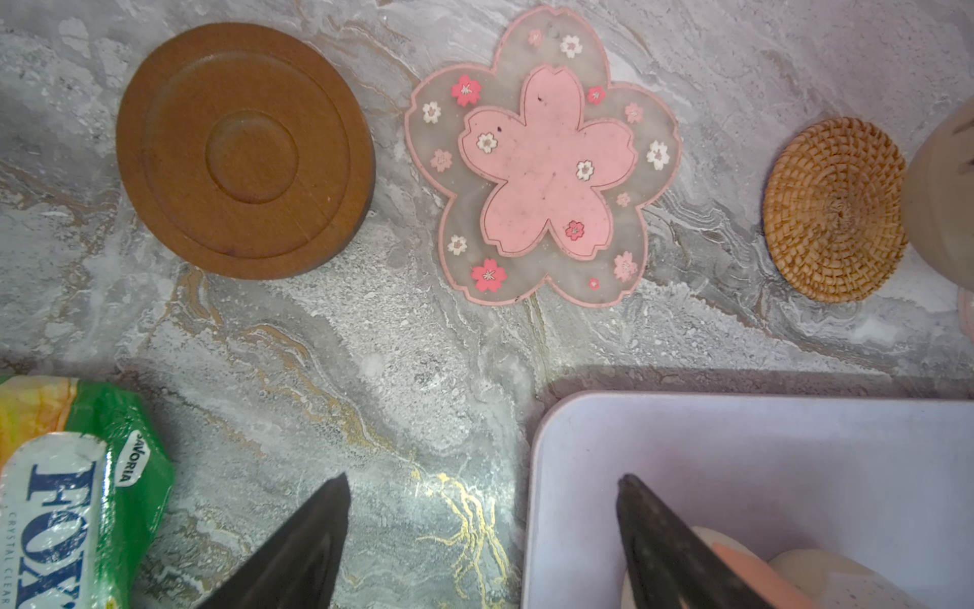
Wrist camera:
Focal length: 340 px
[request] how much do we shift the wrist sideways to center the fingers on the rattan coaster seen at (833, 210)
In inches, please. No need to be exact.
[reply] 9 inches right
[request] The brown disc relative to the end effector axis, up/down, as seen from the wrist camera (inches)? No need to be exact.
[reply] 3 inches up
[request] What lateral offset separates the brown disc from the gripper's fingertips (inches)? No need to be exact.
[reply] 4 inches left
[request] Moving forward 2.6 inches along where it's aimed, does the hand stay short of the rattan coaster? True or false?
[reply] true
